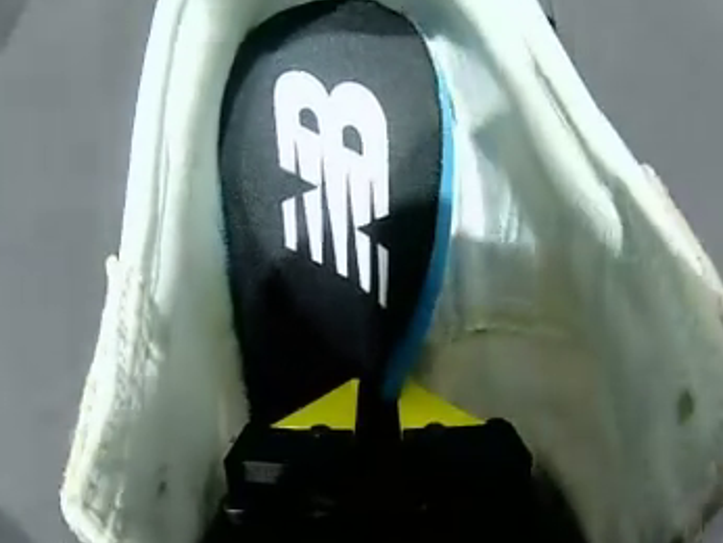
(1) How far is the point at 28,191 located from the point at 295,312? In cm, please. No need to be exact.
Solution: 18 cm
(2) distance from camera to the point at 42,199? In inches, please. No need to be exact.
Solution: 7 in
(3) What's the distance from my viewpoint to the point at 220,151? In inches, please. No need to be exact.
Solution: 4 in
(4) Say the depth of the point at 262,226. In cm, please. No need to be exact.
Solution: 11 cm
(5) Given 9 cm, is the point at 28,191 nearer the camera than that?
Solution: no
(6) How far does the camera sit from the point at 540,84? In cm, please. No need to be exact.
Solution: 7 cm
